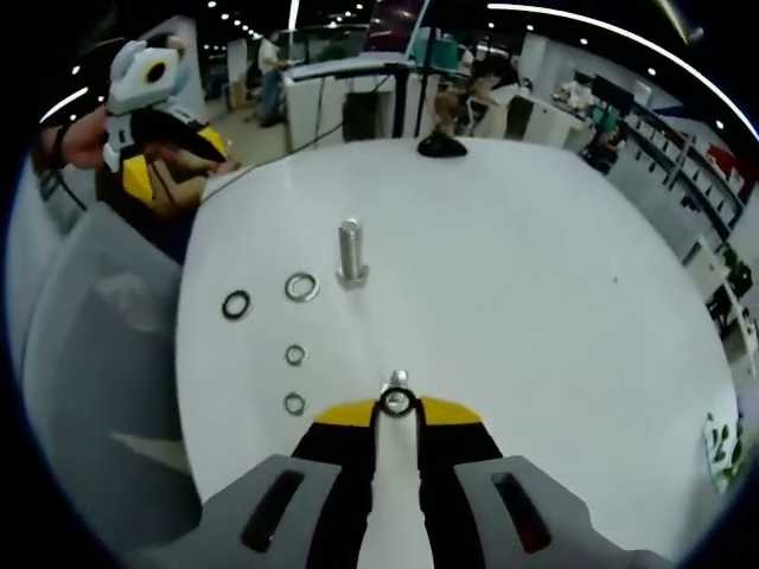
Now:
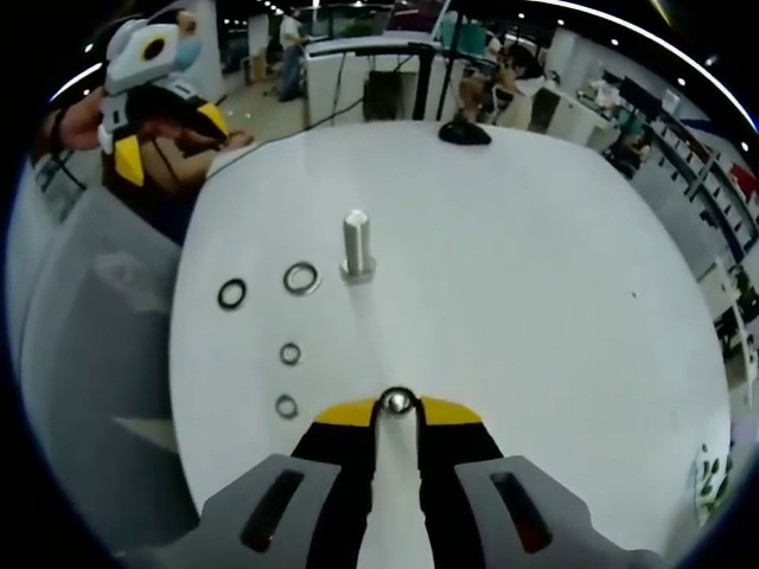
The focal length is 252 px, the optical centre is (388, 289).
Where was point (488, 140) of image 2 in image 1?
[465, 152]
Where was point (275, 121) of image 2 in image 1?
[259, 146]
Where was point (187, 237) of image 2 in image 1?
[188, 255]
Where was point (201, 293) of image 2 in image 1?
[205, 305]
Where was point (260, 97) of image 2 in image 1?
[241, 124]
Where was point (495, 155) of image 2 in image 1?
[474, 165]
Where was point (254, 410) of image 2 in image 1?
[263, 411]
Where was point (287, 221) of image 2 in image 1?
[283, 236]
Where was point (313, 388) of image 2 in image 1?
[319, 385]
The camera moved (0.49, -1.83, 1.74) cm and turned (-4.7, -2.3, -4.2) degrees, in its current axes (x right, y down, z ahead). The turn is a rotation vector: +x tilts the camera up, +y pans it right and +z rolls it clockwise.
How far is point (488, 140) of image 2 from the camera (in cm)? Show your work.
Match in image 1: (465, 152)
Lens distortion: too large to triangulate
Depth ≈ 39.7 cm
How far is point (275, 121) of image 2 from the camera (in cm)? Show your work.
Match in image 1: (259, 146)
Lens distortion: too large to triangulate
Depth ≈ 216.9 cm
